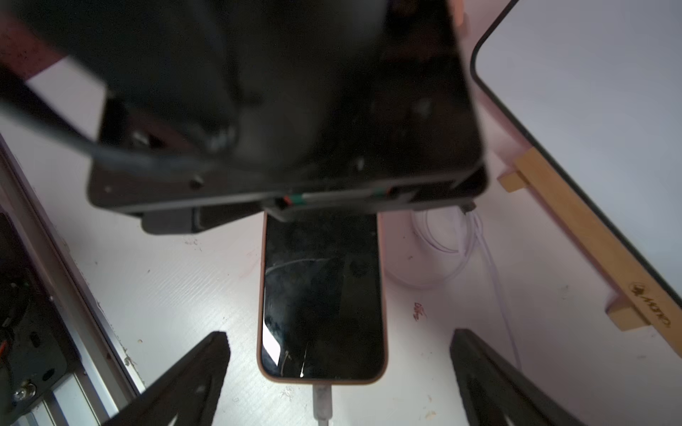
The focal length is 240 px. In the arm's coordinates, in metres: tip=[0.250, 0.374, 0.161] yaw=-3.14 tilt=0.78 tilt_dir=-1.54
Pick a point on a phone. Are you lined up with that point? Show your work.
Phone: pixel (320, 295)
Where the gripper would land, going straight down: (339, 330)
Offset right in the picture: about -0.011 m
Offset up in the picture: about 0.018 m
Picture right, in the arm's axes = (cos(yaw), sin(yaw)) = (cos(-3.14), sin(-3.14)) = (-1.000, -0.002)
Picture up, in the arm's axes = (-sin(yaw), cos(yaw)) = (0.002, -1.000)
Move = offset right * picture right + offset up * picture up = -0.011 * (-1.000, -0.002) + 0.018 * (0.002, -1.000) = (0.011, -0.018) m
New position = tip + move = (0.250, 0.374) + (0.011, -0.018) = (0.261, 0.356) m
Length of the move = sqrt(0.011^2 + (-0.018)^2) = 0.021 m
Lined up (within 0.02 m)? 0.021 >= 0.02, so no
